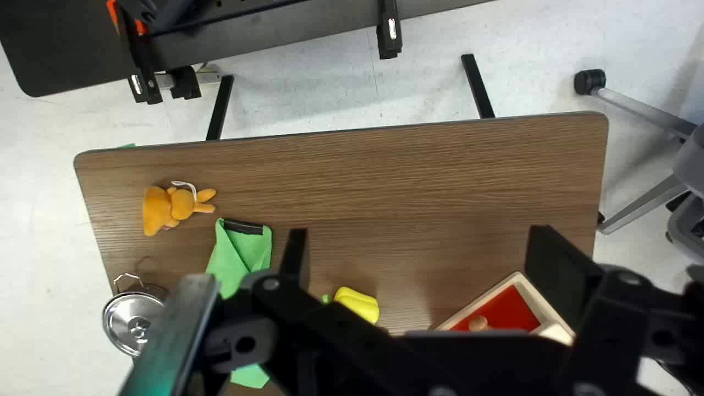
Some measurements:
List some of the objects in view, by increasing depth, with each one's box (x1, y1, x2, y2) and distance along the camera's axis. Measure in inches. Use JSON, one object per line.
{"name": "orange plush toy", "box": [142, 182, 216, 236], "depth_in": 19.6}
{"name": "green cloth", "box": [206, 218, 272, 388], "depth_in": 20.5}
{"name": "silver metal pot", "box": [102, 273, 168, 358], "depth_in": 21.6}

